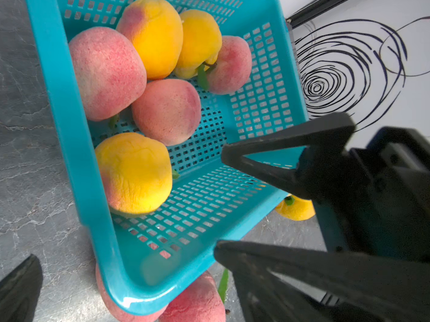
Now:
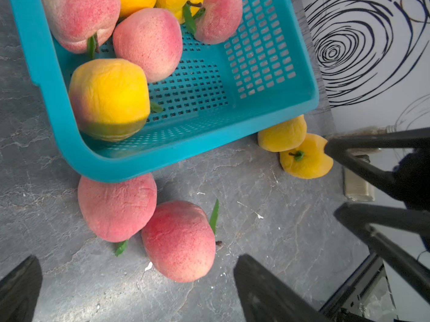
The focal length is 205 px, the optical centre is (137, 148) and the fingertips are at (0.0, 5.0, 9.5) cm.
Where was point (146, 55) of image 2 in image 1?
[167, 129]
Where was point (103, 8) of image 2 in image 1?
[133, 94]
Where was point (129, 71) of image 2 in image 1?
[156, 154]
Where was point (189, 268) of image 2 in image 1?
out of view
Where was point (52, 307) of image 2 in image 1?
out of view
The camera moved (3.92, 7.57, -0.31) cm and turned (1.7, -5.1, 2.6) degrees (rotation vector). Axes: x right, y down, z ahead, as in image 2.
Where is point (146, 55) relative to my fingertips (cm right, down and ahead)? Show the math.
In image 1: (167, 129)
Lens distortion: small
Corrected for the turn = (167, 129) rotated by (-1.7, 5.1, -2.6) degrees = (185, 133)
Disparity in y = 133 - 55 = 78 px
Pixels from centre = 133 - 148 = -15 px
Depth = (focal length * move down - pixels from centre * move ahead) / disparity = (205 * 7.57 - (-15) * (-0.31)) / 78 = (1551.85 - 4.65) / 78 = 1547.2 / 78 = 19.8 cm
Right of the camera ≈ 0.9 cm
Down from the camera ≈ -8.5 cm
Offset = (right, down, depth) - fingertips = (0.9, -8.5, 19.8) - (0.0, 5.0, 9.5) = (0.9, -13.5, 10.3) cm
If I closed now, would that point be between the fingertips? no
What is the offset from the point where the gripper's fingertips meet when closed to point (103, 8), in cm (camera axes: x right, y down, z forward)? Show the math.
In image 1: (133, 94)
Lens distortion: small
Corrected for the turn = (133, 94) rotated by (-1.7, 5.1, -2.6) degrees = (149, 100)
Disparity in y = 100 - 8 = 92 px
Pixels from centre = 100 - 148 = -48 px
Depth = (focal length * move down - pixels from centre * move ahead) / disparity = (205 * 7.57 - (-48) * (-0.31)) / 92 = (1551.85 - 14.88) / 92 = 1536.97 / 92 = 16.7 cm
Right of the camera ≈ -2.7 cm
Down from the camera ≈ -10.7 cm
Offset = (right, down, depth) - fingertips = (-2.7, -10.7, 16.7) - (0.0, 5.0, 9.5) = (-2.7, -15.7, 7.2) cm
If I closed now, would that point be between the fingertips? no
